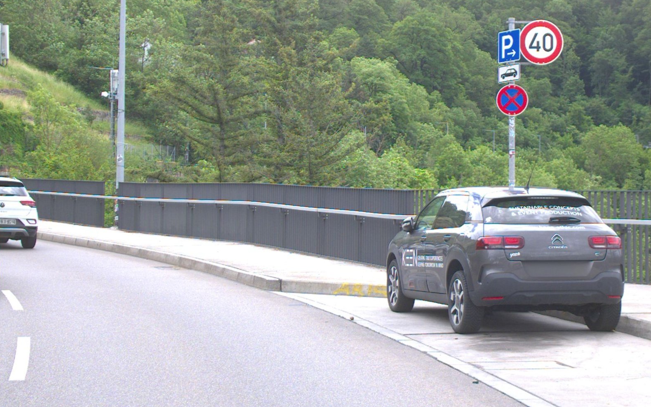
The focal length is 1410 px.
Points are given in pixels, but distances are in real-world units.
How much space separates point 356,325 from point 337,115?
1031 inches

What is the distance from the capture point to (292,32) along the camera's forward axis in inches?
1855

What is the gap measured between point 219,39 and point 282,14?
762 cm

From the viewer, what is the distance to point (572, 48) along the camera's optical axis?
1877cm

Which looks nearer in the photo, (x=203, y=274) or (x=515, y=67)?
(x=515, y=67)

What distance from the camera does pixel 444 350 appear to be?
13202mm

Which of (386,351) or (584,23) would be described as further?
(584,23)

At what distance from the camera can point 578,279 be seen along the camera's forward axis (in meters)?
13.8

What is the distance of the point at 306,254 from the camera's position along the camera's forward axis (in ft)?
87.1

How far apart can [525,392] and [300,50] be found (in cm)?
3564

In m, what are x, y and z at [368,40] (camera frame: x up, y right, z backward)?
(5.46, 1.46, -47.49)

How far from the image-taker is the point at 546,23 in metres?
18.8

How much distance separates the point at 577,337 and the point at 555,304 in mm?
465

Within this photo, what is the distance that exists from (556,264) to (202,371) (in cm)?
411

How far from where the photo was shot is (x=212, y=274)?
918 inches

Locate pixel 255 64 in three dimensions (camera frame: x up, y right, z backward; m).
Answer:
(5.15, -2.63, -52.95)

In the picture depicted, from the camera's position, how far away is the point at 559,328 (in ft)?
49.5

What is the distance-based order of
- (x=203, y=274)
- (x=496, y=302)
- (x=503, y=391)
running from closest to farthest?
1. (x=503, y=391)
2. (x=496, y=302)
3. (x=203, y=274)

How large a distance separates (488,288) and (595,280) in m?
1.06

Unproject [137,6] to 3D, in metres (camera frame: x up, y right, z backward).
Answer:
(5.49, -5.26, -39.62)

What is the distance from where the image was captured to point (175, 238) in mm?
32340

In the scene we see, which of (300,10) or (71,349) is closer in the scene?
(71,349)

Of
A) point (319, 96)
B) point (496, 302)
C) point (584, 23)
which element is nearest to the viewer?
point (496, 302)
